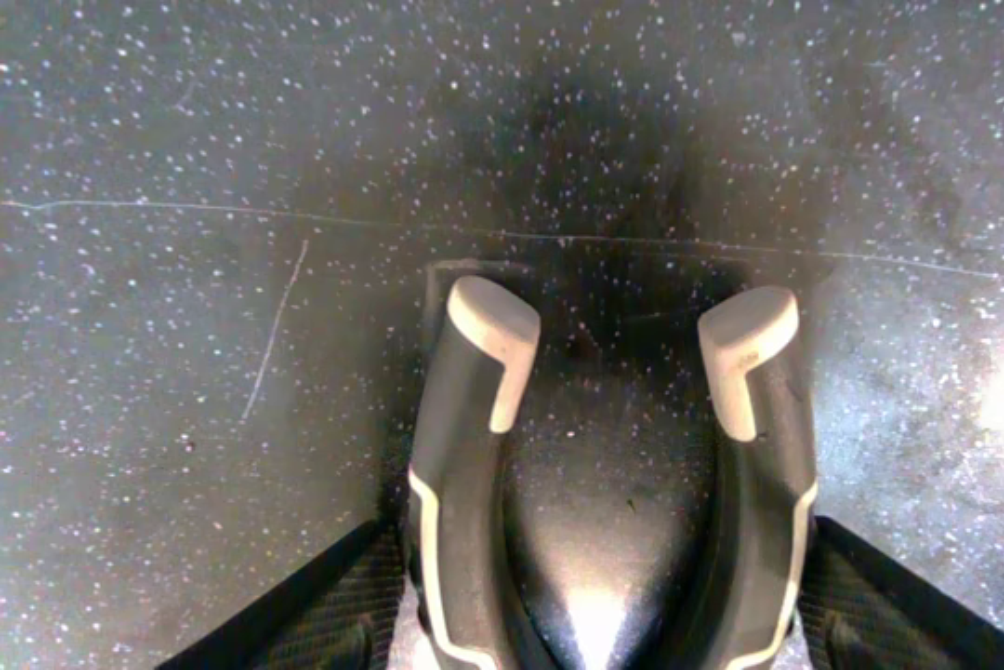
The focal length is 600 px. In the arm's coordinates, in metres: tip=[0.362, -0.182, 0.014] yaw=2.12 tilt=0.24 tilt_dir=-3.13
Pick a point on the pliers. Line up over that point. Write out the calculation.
Pliers: pixel (726, 631)
Where the gripper would land: (582, 550)
Offset right in the picture: about 0.020 m
Offset up in the picture: about -0.005 m
Picture right, in the arm's axes = (cos(yaw), sin(yaw)) = (cos(2.12), sin(2.12)) = (-0.522, 0.853)
Picture up, in the arm's axes = (-sin(yaw), cos(yaw)) = (-0.853, -0.522)
Move = offset right * picture right + offset up * picture up = 0.020 * (-0.522, 0.853) + (-0.005) * (-0.853, -0.522) = (-0.006, 0.020) m
Target = tip + move = (0.362, -0.182) + (-0.006, 0.020) = (0.356, -0.162) m
Distance to move = sqrt((-0.006)^2 + 0.020^2) = 0.021 m
Lined up before moving (within 0.02 m)? 0.021 >= 0.02, so no
